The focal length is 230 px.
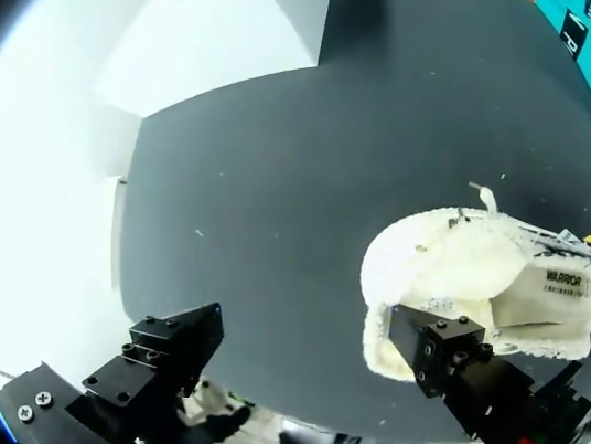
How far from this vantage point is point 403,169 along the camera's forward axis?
0.181 metres

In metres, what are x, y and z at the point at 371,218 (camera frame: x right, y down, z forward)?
(0.064, -0.003, 0.191)

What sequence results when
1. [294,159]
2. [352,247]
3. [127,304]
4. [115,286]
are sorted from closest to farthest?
[352,247]
[294,159]
[127,304]
[115,286]

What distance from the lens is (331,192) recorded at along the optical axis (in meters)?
0.207

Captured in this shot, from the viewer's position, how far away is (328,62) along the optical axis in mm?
216

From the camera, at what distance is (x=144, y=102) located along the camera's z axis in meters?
0.305

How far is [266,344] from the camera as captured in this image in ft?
0.737

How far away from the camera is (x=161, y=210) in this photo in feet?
1.018

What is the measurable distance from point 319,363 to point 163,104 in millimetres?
443

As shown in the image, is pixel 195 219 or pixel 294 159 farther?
pixel 195 219

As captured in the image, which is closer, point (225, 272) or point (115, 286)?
point (225, 272)

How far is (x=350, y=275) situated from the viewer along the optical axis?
195mm

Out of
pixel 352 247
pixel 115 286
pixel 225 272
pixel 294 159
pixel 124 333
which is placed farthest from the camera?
pixel 124 333

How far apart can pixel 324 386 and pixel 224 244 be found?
0.616 feet

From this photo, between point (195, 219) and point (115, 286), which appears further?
point (115, 286)

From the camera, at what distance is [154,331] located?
0.221ft

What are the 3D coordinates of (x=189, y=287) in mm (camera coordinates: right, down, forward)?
(-141, 85, 276)

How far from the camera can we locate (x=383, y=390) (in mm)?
170

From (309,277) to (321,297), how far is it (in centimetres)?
2.2

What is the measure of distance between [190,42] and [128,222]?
1.102ft

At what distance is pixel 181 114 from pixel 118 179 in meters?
0.642

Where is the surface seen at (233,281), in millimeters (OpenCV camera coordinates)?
(-69, 65, 245)

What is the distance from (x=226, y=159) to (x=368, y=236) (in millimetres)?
181
